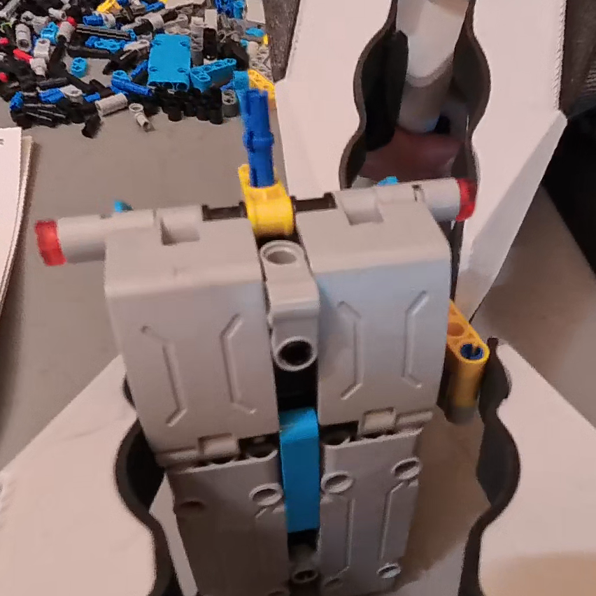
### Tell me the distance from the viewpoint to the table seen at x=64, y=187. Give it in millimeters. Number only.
290

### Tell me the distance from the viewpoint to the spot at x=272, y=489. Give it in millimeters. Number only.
115

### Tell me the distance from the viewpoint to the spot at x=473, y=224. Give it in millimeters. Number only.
139

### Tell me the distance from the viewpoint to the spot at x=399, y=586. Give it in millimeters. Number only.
163

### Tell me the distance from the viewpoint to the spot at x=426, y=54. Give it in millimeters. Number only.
193

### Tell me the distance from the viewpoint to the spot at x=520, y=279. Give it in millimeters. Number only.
264

